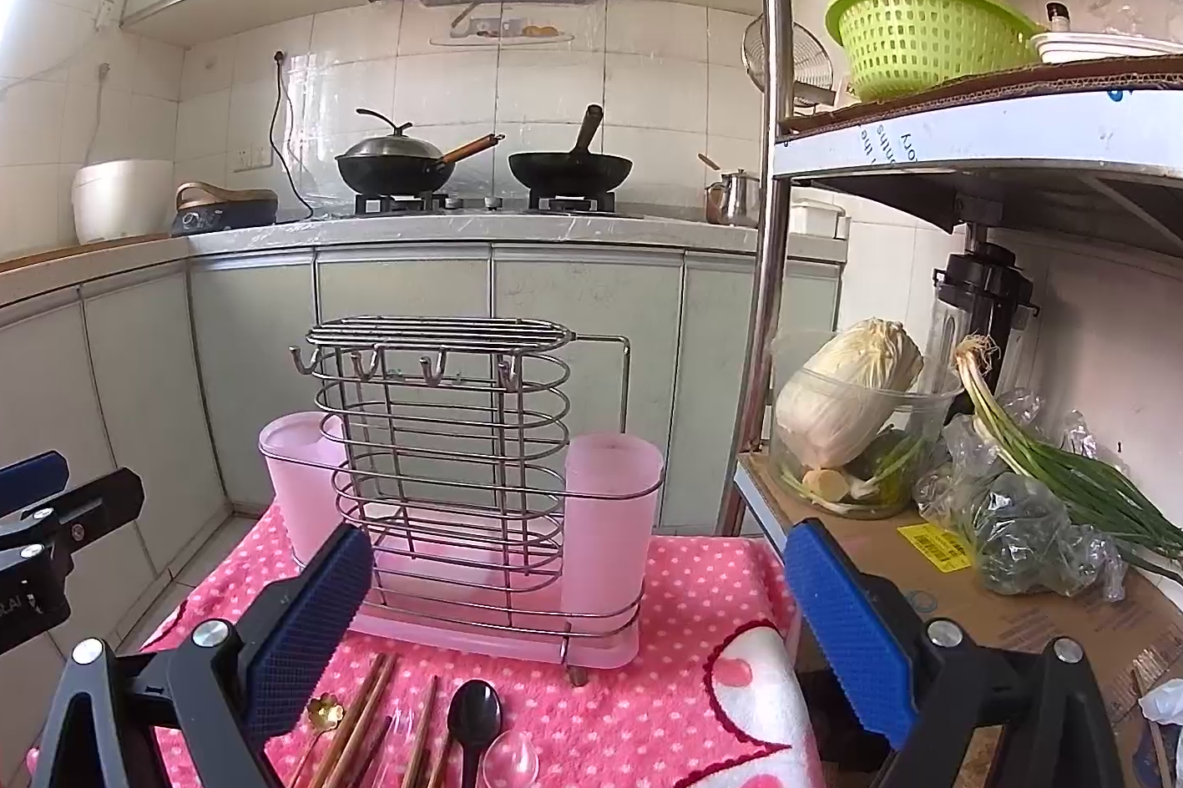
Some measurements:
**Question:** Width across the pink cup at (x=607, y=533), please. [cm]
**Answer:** Around 5 centimetres, I'd say.

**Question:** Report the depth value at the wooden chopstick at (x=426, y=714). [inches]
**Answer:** That's 11 inches.

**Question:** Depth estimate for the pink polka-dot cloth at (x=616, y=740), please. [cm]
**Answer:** Close to 27 centimetres.

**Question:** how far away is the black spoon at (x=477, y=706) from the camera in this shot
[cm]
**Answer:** It's roughly 28 centimetres from the lens.

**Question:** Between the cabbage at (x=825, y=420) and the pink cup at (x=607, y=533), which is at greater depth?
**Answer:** Looks like the cabbage.

